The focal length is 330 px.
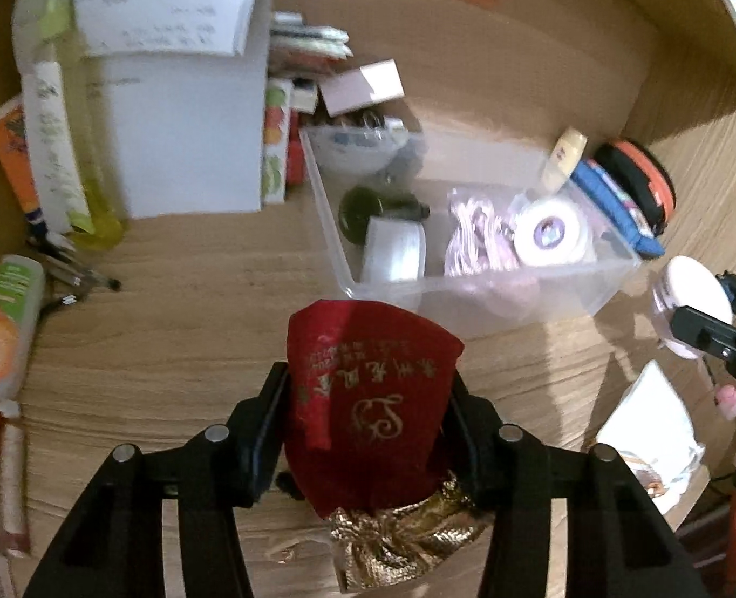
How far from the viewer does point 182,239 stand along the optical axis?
22.9 cm

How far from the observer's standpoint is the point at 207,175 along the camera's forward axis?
22.8cm

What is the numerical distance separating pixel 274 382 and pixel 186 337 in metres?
0.115

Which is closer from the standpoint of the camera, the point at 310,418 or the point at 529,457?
the point at 529,457

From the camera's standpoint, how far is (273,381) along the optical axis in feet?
0.332

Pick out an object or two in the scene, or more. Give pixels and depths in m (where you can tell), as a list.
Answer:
- yellow-green bottle [63,142]
- clear plastic bin [474,298]
- white roll [552,231]: 0.233 m
- white box [182,115]: 0.183 m
- red drawstring pouch [371,395]: 0.090 m
- dark green bottle [371,206]: 0.234 m

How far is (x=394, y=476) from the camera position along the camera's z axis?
0.081m

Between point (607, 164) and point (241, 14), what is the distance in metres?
0.516

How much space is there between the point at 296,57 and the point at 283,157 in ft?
0.277

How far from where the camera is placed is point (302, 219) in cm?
26.9

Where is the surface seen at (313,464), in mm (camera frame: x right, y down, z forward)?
(-16, 48, 87)

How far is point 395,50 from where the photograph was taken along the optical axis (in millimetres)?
281

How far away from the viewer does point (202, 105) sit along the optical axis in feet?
0.599

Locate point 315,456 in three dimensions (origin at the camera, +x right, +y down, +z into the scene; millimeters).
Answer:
(-15, 45, 87)

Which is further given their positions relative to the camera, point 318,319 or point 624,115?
point 624,115

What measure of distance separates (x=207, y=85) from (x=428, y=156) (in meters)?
0.193

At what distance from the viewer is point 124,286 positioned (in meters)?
0.191

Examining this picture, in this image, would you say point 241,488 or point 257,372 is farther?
point 257,372
